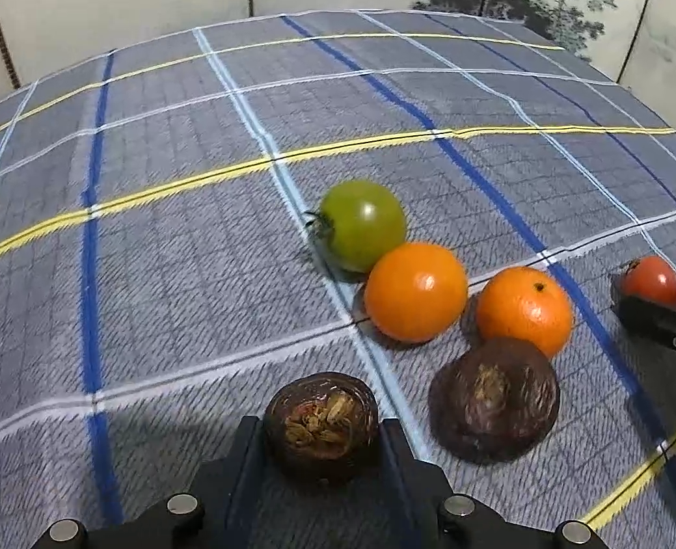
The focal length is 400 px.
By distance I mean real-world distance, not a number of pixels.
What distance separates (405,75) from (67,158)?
0.886 feet

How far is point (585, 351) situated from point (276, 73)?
0.292 m

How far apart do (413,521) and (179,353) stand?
10.5 centimetres

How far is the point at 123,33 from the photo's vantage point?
0.599 metres

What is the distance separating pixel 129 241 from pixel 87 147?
119 mm

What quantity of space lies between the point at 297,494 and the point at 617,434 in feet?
0.426

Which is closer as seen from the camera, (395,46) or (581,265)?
(581,265)

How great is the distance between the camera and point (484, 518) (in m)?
0.065

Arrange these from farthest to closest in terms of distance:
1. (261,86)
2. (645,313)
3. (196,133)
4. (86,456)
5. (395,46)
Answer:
(395,46) > (261,86) > (196,133) > (645,313) > (86,456)

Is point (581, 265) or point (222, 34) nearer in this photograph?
point (581, 265)

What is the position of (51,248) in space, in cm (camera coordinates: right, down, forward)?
(-14.7, -1.8, 16.9)

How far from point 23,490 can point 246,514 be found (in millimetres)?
96

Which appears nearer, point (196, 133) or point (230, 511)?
point (230, 511)

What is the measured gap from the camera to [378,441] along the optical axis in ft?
0.347

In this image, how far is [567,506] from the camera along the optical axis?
10.8 cm

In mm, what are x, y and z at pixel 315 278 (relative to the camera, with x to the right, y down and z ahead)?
(-9, 1, 164)

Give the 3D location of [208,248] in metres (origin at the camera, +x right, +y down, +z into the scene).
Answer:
(-0.057, -0.012, 0.171)

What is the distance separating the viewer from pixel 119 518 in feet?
0.319

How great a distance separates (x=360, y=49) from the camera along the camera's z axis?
345mm

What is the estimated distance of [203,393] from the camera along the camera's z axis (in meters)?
0.129

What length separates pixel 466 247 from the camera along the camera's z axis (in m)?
0.182

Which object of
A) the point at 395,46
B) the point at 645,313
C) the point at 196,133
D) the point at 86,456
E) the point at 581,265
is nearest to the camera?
the point at 86,456

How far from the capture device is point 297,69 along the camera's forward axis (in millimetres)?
303
